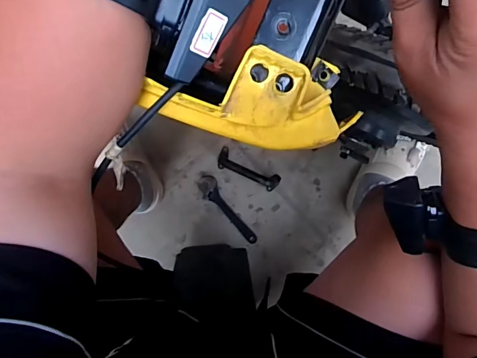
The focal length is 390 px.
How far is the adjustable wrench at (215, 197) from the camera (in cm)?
92.3
